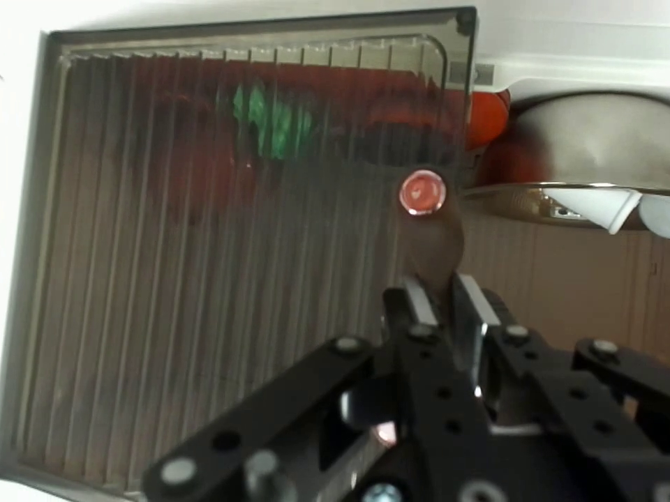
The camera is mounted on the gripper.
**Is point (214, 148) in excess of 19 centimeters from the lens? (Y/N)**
Y

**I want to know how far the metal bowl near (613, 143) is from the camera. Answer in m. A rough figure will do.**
0.31 meters

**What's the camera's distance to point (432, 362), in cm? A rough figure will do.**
11 centimeters

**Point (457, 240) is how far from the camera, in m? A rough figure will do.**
0.17 meters

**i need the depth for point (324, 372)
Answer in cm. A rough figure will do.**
11 centimeters

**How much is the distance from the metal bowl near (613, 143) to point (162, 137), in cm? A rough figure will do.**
26 centimeters

